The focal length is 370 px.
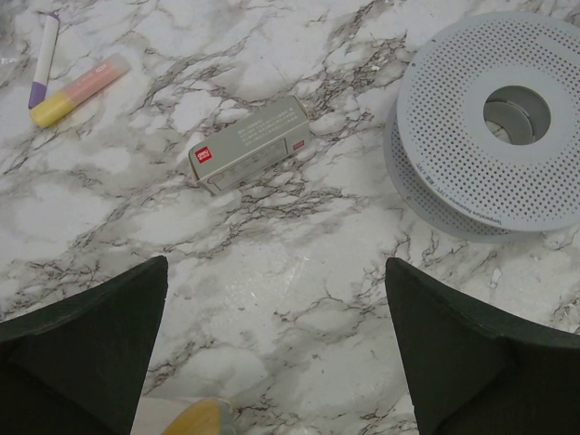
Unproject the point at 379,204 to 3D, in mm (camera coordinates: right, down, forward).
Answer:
(89, -13, 362)

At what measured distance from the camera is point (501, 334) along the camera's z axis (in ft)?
0.234

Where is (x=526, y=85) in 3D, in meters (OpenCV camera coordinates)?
(0.202, -0.113, 0.307)

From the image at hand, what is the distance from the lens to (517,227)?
0.283m

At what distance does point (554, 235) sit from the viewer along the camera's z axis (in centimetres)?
34.3

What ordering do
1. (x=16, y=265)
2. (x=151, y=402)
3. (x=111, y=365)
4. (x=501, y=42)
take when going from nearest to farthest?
(x=111, y=365)
(x=151, y=402)
(x=501, y=42)
(x=16, y=265)

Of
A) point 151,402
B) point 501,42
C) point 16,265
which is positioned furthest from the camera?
point 16,265

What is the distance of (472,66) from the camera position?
31.4 centimetres

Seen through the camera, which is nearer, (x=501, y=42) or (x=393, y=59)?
(x=501, y=42)

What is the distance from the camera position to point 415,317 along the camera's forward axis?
0.371ft

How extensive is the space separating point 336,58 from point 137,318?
36.5 cm

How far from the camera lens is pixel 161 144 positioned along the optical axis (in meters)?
0.393

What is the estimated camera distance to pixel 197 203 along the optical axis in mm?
376

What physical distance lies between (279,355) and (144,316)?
23.7cm

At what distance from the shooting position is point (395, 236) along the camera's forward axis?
354 millimetres

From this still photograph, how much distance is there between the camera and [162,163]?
1.274 feet

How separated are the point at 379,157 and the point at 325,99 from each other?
0.281 feet

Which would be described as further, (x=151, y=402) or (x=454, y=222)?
(x=454, y=222)

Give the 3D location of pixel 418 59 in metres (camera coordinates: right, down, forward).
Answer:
(0.113, -0.138, 0.318)

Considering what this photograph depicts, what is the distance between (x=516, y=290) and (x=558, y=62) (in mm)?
204

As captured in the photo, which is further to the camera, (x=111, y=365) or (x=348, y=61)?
(x=348, y=61)

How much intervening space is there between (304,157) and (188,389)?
252mm

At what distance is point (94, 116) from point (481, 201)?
15.86 inches
